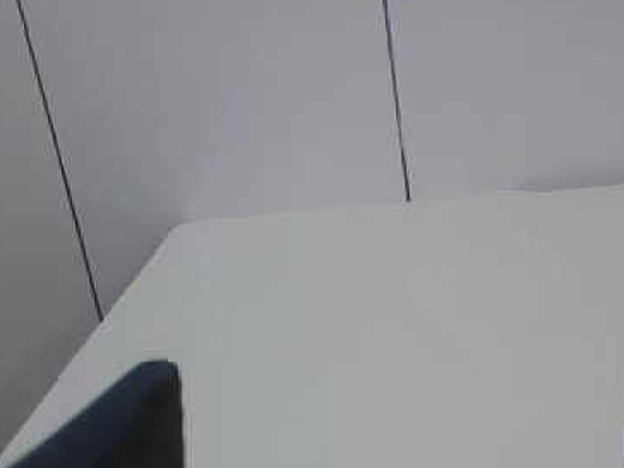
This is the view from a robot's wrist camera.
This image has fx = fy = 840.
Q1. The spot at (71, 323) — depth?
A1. 1103 mm

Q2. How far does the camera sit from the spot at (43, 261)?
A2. 1075 mm

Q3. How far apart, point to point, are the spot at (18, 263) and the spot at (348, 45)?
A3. 492 mm

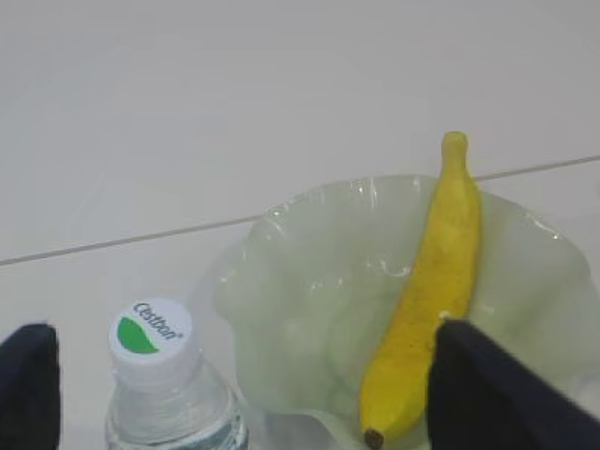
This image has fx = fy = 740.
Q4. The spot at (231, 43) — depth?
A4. 793 mm

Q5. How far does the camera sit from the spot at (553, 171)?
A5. 608 mm

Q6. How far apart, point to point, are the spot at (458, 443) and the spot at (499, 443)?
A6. 15 mm

